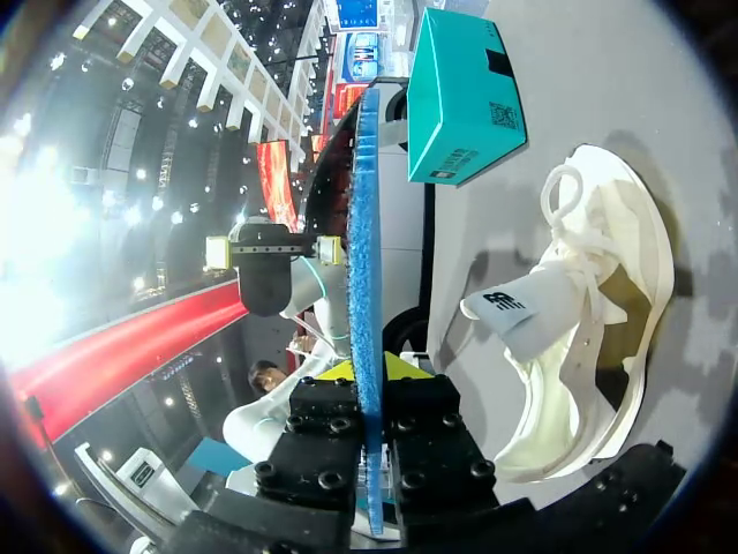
Query: How far off is point (497, 438) from point (225, 300)? Report lengths in m. Reply in plain English.
Result: Just about 6.15 meters.
Query: Any idea how far point (491, 211) is from point (278, 176)? Report lengths in m. Reply in plain English.
Result: Roughly 6.59 meters in a straight line.
Query: At what distance from the camera does point (273, 128) appear? Report lengths in m. Reply in plain English.
Result: Close to 6.35 meters.
Query: Estimate depth: point (491, 211). Report lengths in m. Reply in plain English.
Result: Close to 0.43 meters.
Query: Which is farther from the spot the photo was taken from, point (278, 176) or point (497, 438)? Reply in plain English.
Result: Point (278, 176) is the farther one.
